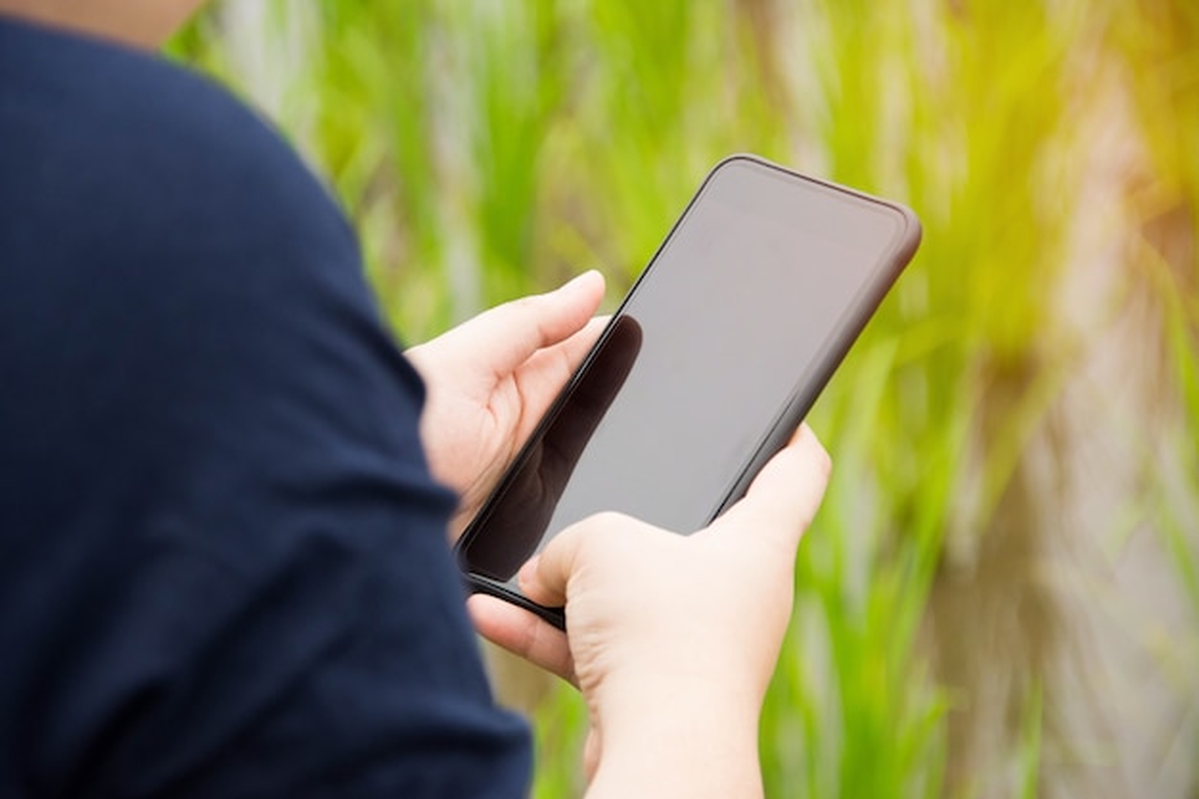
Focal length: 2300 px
In this picture, how far from the camera is the phone frame?
about 616mm
Which has the lower depth value, the surface at (x=263, y=328) or the smartphone at (x=698, y=366)?
the surface at (x=263, y=328)
camera to the surface at (x=359, y=420) distance pls
about 406mm
What depth does the camera see the surface at (x=772, y=192) at?
about 663mm
Camera distance of the surface at (x=56, y=161)?
about 395mm
Please determine how far apart the surface at (x=263, y=328) and the smartphone at (x=698, y=366) are.
about 258mm
Q: distance between the surface at (x=56, y=161) and the phone frame at (x=791, y=407)?
about 268mm
